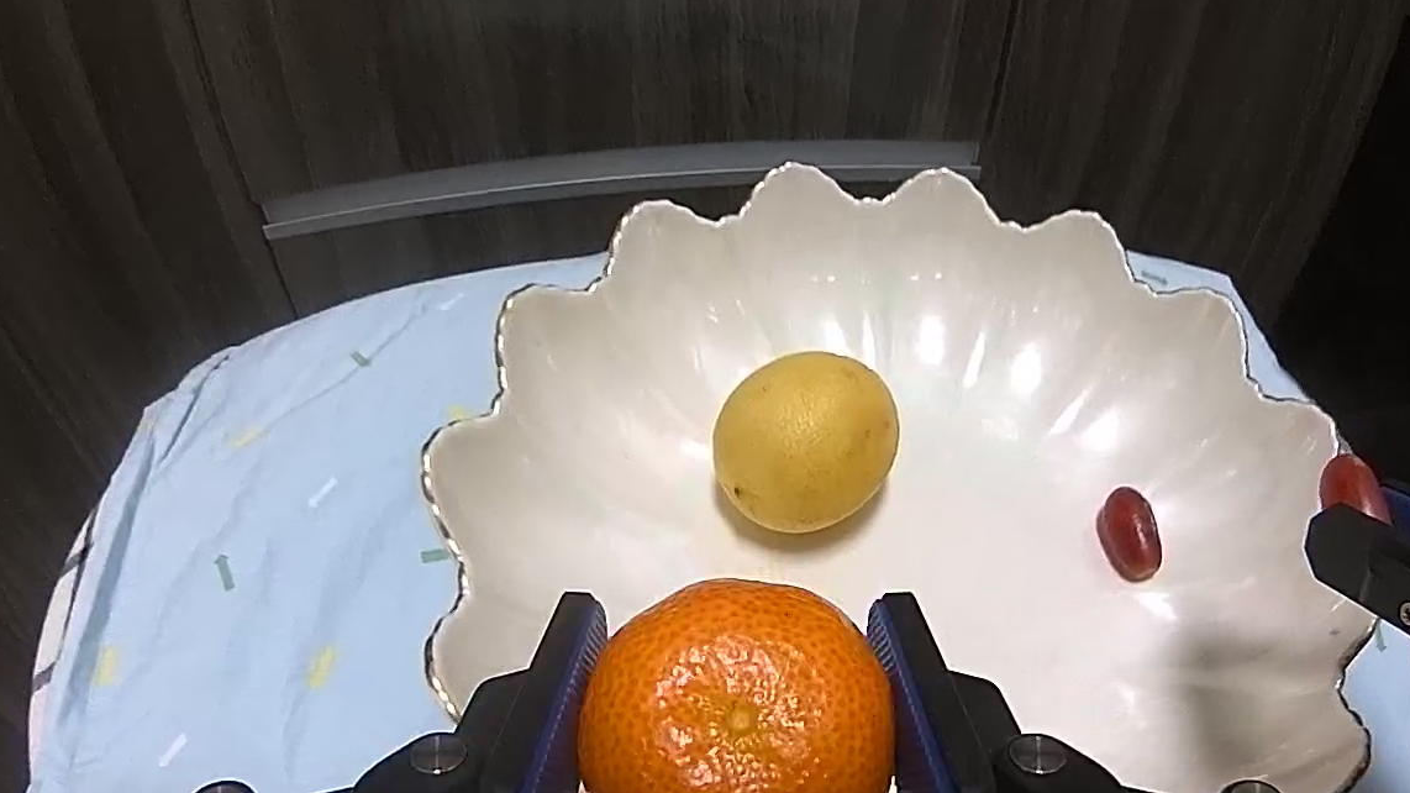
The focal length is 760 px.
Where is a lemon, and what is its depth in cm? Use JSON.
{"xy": [803, 445], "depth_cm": 21.9}
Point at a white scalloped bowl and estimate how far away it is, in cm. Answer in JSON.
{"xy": [1042, 378], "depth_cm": 28.1}
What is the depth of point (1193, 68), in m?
0.50
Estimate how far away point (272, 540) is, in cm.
24.1
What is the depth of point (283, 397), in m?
0.29
